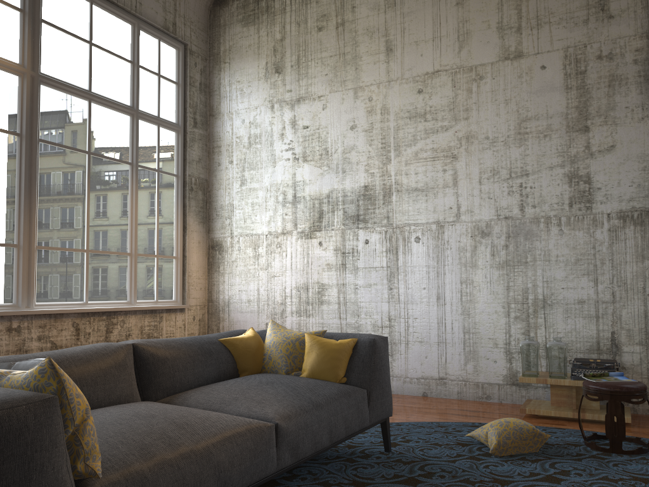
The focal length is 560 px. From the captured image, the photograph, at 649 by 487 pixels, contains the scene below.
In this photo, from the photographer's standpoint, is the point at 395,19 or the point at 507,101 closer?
the point at 507,101

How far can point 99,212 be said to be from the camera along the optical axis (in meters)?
6.04

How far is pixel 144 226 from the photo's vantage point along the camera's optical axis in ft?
21.7

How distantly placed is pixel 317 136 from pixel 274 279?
1822 millimetres

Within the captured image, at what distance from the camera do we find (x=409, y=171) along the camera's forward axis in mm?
6229

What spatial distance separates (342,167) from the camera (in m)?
6.62

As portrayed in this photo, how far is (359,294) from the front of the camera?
21.1ft

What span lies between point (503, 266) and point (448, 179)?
1.09m

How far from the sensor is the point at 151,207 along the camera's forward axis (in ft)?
22.0

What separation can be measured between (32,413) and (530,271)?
16.2 ft

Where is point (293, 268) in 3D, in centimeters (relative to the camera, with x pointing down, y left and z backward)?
(8, 38, -686)

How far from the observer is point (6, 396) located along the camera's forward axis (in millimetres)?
1634

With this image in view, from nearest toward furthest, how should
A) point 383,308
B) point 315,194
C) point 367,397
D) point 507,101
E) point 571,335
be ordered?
point 367,397 → point 571,335 → point 507,101 → point 383,308 → point 315,194

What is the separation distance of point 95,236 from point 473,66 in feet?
14.4

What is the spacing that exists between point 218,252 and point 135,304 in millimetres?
1397

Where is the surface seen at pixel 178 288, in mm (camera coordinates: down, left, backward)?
(333, 1833, -7047)

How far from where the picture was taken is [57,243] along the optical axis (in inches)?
219

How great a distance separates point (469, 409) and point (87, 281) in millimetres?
4070

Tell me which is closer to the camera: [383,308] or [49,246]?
[49,246]

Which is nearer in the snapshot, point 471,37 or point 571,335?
point 571,335

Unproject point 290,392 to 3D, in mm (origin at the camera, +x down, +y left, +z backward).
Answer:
(742, 192, -3179)

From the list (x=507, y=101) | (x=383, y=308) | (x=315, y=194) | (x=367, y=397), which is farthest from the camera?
(x=315, y=194)

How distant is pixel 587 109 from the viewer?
5.42 m
